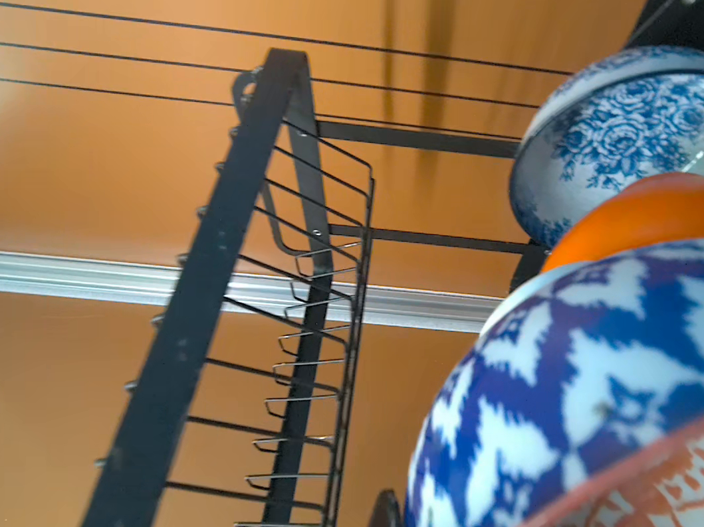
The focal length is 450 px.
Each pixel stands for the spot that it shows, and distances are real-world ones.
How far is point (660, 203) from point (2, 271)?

86.3 cm

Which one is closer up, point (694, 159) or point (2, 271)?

Point (694, 159)

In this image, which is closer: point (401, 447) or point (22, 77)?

Point (22, 77)

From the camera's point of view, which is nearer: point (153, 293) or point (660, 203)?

Point (660, 203)

